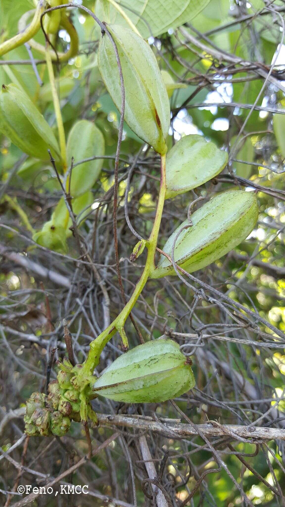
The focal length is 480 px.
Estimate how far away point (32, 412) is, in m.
0.15
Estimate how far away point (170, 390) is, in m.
0.13
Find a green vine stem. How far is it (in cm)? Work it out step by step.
Pixel: (137, 292)
Edge pixels: (86, 382), (163, 156)
Apparent size = √((163 − 86)² + (382 − 156)²) = 239 px
Real size ≈ 7.4 cm
Depth = focal length × real size ÷ apparent size = 480 × 7.4 ÷ 239 = 14.9 cm
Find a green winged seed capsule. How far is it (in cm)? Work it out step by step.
Pixel: (136, 85)
Edge pixels: (111, 24), (164, 153)
Apparent size = √((164 − 111)² + (153 − 24)²) = 139 px
Real size ≈ 4.5 cm
Depth = focal length × real size ÷ apparent size = 480 × 4.5 ÷ 139 = 15.5 cm
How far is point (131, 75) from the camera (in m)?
0.15
